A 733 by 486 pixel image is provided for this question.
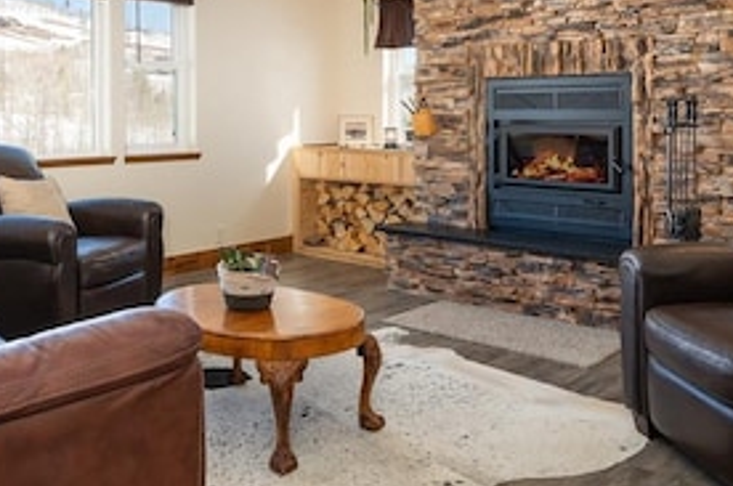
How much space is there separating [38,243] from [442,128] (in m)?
2.80

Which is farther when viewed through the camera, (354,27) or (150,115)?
(354,27)

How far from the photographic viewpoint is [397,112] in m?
6.50

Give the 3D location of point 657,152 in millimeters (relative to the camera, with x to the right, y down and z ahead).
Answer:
(1613, -530, 4504)

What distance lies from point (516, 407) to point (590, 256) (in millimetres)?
1440

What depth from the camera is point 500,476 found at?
8.88 ft

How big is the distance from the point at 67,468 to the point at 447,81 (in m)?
4.20

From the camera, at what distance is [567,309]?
4.61 metres

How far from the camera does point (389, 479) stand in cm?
264

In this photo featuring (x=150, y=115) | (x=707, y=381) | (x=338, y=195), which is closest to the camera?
(x=707, y=381)

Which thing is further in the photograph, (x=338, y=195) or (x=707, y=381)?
(x=338, y=195)

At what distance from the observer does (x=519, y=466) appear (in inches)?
110

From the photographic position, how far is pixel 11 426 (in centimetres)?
140

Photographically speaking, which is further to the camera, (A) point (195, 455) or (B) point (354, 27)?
(B) point (354, 27)

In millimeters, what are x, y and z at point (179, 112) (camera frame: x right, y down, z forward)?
(-1399, -975, 5641)

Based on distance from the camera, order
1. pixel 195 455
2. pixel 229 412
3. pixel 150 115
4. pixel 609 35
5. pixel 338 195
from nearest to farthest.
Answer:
1. pixel 195 455
2. pixel 229 412
3. pixel 609 35
4. pixel 150 115
5. pixel 338 195

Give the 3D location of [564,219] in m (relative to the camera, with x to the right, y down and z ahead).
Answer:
(1.19, -0.17, 4.94)

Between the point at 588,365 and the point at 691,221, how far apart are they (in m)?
0.96

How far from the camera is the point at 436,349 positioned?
4.00 m

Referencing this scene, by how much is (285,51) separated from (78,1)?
187cm

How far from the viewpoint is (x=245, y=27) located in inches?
233

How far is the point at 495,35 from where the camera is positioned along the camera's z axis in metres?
4.97

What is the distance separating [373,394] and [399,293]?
6.24 feet
